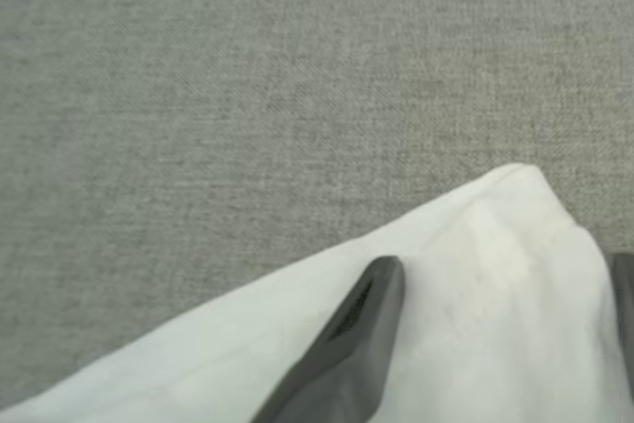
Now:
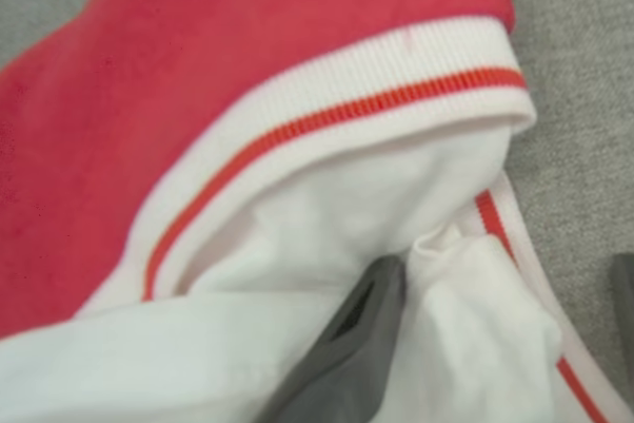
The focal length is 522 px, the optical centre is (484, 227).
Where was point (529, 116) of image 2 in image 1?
moved
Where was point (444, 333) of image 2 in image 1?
moved
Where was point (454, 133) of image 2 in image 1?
moved
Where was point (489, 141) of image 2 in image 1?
moved
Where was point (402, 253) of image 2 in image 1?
moved
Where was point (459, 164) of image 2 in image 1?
moved
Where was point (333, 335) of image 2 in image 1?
on the gripper
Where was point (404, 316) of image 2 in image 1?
moved
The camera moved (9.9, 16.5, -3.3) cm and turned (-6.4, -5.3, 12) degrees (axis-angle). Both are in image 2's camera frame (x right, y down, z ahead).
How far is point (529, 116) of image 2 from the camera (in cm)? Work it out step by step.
In image 1: it moved, so can't triangulate
Depth ≈ 8.7 cm
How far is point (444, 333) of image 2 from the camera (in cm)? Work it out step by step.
In image 1: it moved, so can't triangulate
Depth ≈ 9.0 cm
